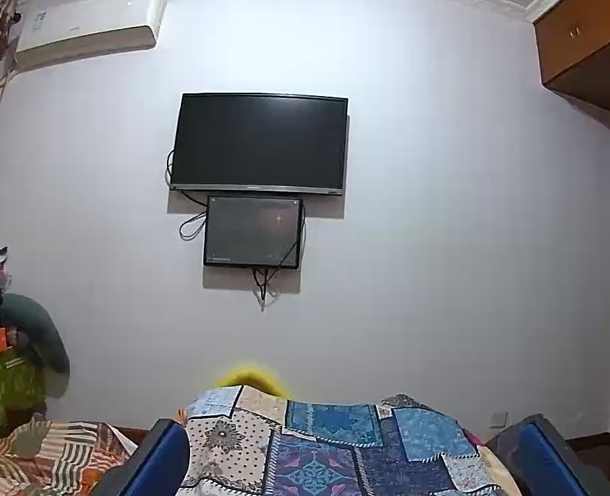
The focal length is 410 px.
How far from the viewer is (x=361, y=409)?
3.571 ft

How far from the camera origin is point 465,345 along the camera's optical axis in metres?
1.756

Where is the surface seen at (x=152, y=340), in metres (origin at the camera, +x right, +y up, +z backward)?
(-0.685, -0.386, -1.691)

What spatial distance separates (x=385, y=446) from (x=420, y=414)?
146 mm

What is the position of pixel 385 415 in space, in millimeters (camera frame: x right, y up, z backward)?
(213, -453, -1023)

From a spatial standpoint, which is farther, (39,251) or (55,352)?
(39,251)

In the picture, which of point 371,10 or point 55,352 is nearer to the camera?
point 55,352

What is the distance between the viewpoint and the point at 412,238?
176.6cm

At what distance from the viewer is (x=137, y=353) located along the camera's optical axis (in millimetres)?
1683

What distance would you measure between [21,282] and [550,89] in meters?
2.939

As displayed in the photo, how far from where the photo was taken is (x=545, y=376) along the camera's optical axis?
69.62 inches

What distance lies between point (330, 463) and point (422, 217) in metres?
1.244

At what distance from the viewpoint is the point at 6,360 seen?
4.274 feet

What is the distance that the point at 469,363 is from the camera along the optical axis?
1.752 m

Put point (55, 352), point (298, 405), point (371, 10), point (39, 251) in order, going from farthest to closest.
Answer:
point (371, 10) → point (39, 251) → point (55, 352) → point (298, 405)

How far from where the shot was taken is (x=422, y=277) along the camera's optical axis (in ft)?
5.772

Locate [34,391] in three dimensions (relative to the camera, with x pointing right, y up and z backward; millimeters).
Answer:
(-1261, -581, -1472)

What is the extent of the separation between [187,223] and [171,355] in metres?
0.580

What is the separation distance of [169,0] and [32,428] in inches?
79.47

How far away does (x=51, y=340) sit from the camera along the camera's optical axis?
153.8 centimetres

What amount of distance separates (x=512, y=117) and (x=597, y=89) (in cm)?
57.2

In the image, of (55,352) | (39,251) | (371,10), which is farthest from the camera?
(371,10)
